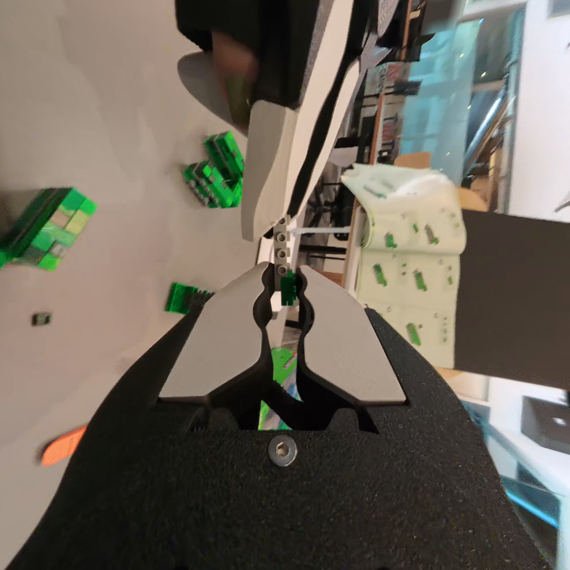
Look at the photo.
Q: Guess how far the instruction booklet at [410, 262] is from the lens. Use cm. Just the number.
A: 41.8
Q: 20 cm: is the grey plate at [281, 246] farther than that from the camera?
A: no
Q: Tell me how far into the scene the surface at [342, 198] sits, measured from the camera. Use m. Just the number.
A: 2.370
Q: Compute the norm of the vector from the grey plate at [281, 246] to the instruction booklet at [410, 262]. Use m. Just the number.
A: 0.369
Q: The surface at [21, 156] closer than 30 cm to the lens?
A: yes
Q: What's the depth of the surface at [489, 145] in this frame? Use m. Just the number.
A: 3.530
